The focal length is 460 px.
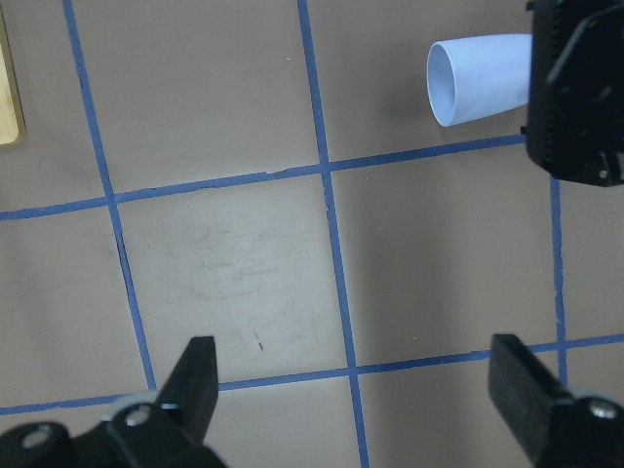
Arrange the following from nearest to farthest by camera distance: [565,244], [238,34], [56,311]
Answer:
[238,34]
[565,244]
[56,311]

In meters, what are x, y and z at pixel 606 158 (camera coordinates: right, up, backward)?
(0.128, 0.033, -0.203)

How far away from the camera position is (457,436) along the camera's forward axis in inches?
21.62

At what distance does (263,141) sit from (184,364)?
1.284 ft

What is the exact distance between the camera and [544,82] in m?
0.20

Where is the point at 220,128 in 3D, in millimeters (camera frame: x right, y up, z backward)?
(-107, 112, -490)

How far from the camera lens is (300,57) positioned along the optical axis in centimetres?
47.4

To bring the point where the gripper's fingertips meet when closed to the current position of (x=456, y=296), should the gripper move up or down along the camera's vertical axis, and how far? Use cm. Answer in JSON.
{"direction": "down", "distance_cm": 3.4}

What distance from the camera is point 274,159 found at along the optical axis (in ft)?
1.62

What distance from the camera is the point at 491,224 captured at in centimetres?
50.0

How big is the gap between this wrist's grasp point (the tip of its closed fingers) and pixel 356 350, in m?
0.39

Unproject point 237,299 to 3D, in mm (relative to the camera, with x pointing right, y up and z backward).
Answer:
(-95, -78, -525)

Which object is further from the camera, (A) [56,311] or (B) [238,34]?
(A) [56,311]

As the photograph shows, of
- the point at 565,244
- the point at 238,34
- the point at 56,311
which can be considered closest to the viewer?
the point at 238,34

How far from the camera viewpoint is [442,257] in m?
0.51

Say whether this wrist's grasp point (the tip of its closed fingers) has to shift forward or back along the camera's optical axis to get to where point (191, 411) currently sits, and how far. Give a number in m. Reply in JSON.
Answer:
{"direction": "back", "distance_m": 0.042}

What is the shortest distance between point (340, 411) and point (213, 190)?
0.990 feet

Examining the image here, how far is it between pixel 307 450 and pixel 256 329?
6.64 inches

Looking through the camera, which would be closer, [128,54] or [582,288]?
[128,54]

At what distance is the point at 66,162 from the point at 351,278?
1.118ft

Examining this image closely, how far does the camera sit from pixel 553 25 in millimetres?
195

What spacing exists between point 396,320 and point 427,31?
1.027 ft

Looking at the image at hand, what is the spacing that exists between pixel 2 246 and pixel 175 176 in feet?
0.73

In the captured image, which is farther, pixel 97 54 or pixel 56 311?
pixel 56 311

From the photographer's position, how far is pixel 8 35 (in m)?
0.48

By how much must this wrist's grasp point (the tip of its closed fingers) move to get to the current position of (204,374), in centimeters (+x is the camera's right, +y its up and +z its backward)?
(-4.4, -0.2, 3.1)

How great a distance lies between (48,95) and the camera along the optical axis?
0.49 metres
